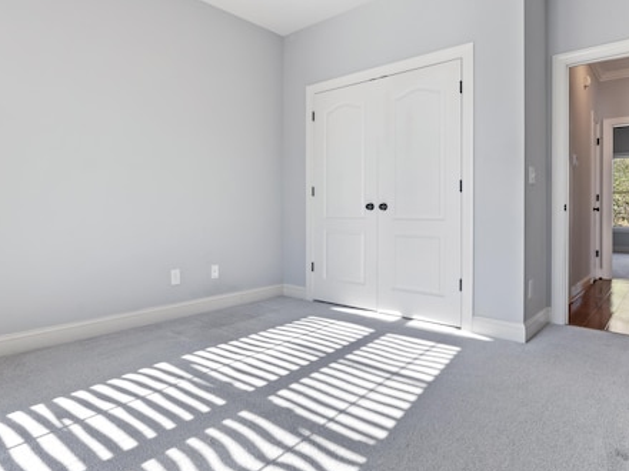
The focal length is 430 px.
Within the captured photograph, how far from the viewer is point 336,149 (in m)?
4.01

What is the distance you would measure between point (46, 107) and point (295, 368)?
2.26 m

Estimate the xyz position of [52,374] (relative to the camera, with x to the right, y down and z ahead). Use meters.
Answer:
(-1.42, 0.75, 2.26)

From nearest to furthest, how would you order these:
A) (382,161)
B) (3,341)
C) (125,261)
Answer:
(3,341) < (125,261) < (382,161)

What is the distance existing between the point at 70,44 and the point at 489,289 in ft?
11.0

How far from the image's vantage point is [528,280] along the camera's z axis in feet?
10.3

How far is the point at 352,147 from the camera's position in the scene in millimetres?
3906

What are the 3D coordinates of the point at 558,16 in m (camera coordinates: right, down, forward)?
(1.87, -1.70, 3.40)

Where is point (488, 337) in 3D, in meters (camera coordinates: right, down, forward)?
(1.20, 0.71, 3.16)

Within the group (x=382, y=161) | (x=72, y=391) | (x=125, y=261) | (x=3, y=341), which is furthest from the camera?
(x=382, y=161)

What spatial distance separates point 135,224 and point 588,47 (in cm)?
363

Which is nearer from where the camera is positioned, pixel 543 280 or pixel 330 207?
pixel 543 280

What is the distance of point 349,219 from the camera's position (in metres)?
3.97

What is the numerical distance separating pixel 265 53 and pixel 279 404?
338 centimetres

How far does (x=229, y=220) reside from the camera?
388cm

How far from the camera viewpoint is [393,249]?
370 centimetres

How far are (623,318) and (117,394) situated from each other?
3.85 m

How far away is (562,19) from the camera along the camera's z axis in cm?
339

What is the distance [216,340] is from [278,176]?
6.51ft

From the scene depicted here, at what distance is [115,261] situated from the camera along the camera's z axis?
304 centimetres

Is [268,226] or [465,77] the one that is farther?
[268,226]

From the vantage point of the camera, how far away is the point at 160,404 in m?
1.96

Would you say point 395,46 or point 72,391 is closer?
point 72,391
